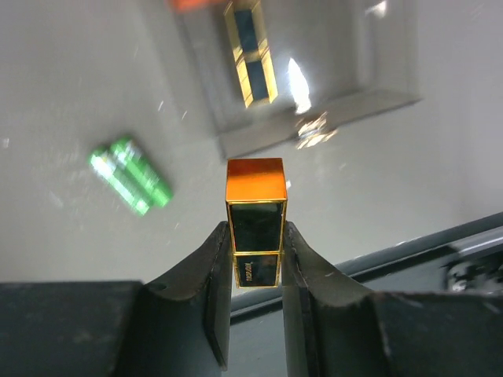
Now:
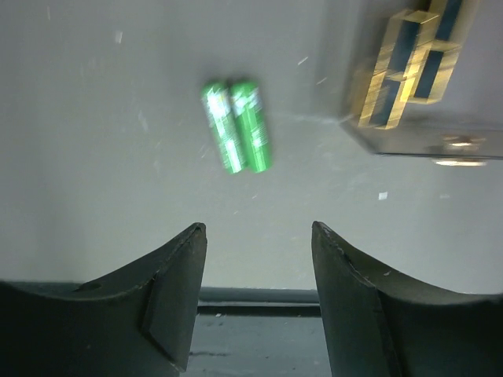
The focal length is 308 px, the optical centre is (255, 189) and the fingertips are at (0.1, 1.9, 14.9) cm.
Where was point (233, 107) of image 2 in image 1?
[117, 163]
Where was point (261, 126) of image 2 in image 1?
[147, 168]
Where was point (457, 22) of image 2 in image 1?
[255, 31]
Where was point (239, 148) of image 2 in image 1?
[138, 192]
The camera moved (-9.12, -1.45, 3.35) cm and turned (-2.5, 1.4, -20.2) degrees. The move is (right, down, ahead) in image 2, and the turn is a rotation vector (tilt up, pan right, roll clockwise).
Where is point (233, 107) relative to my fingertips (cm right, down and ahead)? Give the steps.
Match in image 1: (117, 163)
Lens distortion: small
Corrected for the turn = (117, 163) rotated by (2.5, -1.4, 20.2) degrees = (127, 101)
Parallax in x = 127 − 233 = -106 px
Pixels from centre = 127 − 255 = -128 px
Depth = (focal length × move right − pixels from centre × move ahead) / parallax = (308 × (-9.12) − (-128) × 3.35) / (-106) = (-2808.96 − (-428.8)) / (-106) = -2380.16 / (-106) = 22.5 cm
Right of the camera = (x − centre x) × depth / focal length = (233 − 255) × 22.5 / 308 = -1.6 cm
Down from the camera = (y − centre y) × depth / focal length = (107 − 189) × 22.5 / 308 = -6.0 cm
Offset = (right, down, depth) − fingertips = (-1.6, -6.0, 22.5) − (0.1, 1.9, 14.9) = (-1.7, -7.9, 7.6) cm
Would closing now pinch that exact spot? no
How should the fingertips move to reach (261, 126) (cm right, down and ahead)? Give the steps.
Match in image 1: (147, 168)
Lens distortion: small
Corrected for the turn = (147, 168) rotated by (2.5, -1.4, 20.2) degrees = (154, 117)
Parallax in x = 154 − 261 = -107 px
Pixels from centre = 154 − 255 = -101 px
Depth = (focal length × move right − pixels from centre × move ahead) / parallax = (308 × (-9.12) − (-101) × 3.35) / (-107) = (-2808.96 − (-338.35)) / (-107) = -2470.61 / (-107) = 23.1 cm
Right of the camera = (x − centre x) × depth / focal length = (261 − 255) × 23.1 / 308 = 0.5 cm
Down from the camera = (y − centre y) × depth / focal length = (126 − 189) × 23.1 / 308 = -4.7 cm
Offset = (right, down, depth) − fingertips = (0.5, -4.7, 23.1) − (0.1, 1.9, 14.9) = (0.4, -6.6, 8.2) cm
Would closing now pinch that exact spot? no
